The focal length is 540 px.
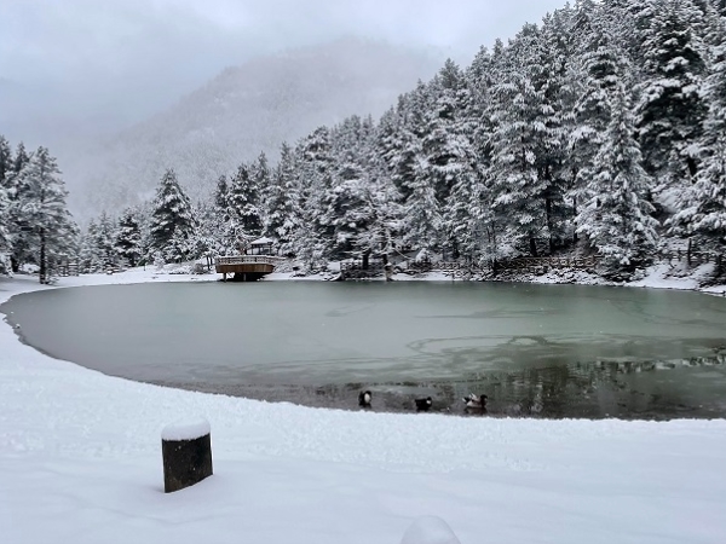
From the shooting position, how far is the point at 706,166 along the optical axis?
35.4 meters

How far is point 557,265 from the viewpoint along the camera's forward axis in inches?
1731

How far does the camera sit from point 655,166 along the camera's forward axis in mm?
44127

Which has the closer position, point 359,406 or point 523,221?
point 359,406

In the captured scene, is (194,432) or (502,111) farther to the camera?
(502,111)

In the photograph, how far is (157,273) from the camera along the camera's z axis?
69.1m

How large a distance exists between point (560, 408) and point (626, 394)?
1845 millimetres

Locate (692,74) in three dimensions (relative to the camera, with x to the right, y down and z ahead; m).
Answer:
(25.17, -15.09, 40.89)

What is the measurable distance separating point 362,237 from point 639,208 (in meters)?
26.2

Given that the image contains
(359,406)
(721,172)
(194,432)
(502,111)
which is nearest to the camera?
(194,432)

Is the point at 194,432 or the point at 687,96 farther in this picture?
the point at 687,96

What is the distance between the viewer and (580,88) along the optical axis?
47.0m

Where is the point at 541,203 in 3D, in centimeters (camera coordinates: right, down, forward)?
(1503, -575, 4529)

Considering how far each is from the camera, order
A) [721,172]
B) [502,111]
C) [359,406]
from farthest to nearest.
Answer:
1. [502,111]
2. [721,172]
3. [359,406]

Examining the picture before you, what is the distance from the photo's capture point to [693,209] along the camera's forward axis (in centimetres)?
3313

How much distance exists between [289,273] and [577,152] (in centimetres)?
3460

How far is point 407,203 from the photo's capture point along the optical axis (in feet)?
184

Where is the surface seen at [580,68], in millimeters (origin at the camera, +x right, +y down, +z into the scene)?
(19420, -18205, 48057)

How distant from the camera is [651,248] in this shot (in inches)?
1534

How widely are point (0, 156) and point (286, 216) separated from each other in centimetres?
3312

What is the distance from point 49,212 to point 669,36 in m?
56.2

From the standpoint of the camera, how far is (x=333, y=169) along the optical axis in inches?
2599

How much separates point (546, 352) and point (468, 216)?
33733mm
